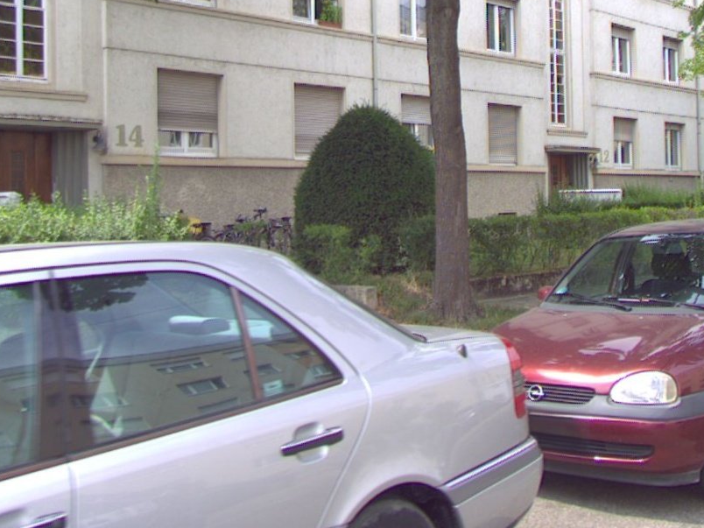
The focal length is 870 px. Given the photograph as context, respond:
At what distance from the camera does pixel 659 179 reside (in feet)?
92.9

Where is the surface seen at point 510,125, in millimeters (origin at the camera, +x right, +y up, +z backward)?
(4548, 3850, -25095)

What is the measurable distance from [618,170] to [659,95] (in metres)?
3.85

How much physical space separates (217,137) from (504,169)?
968 centimetres

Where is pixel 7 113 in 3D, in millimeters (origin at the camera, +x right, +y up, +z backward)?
(-5877, 2465, -14367)

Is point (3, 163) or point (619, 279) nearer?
point (619, 279)

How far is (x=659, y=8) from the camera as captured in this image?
100 feet

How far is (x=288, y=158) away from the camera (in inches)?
748

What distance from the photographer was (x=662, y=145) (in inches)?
1216

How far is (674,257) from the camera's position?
6.47 meters

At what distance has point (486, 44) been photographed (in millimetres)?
27309

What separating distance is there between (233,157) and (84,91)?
11.5ft

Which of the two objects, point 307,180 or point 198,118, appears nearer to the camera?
point 307,180

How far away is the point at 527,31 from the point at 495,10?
3.74 ft

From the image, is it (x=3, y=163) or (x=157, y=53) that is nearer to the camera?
(x=3, y=163)

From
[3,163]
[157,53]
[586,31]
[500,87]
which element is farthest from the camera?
[586,31]

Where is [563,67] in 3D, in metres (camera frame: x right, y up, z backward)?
(6.76, 6.05, -27.80)

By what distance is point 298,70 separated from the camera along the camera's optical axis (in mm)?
19211

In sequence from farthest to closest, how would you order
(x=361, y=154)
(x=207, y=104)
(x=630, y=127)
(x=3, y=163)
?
(x=630, y=127) > (x=207, y=104) > (x=3, y=163) > (x=361, y=154)

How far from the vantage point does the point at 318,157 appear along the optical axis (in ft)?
46.4

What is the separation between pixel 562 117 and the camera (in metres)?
27.4

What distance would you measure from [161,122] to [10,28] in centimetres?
336

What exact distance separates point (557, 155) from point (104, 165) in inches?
629
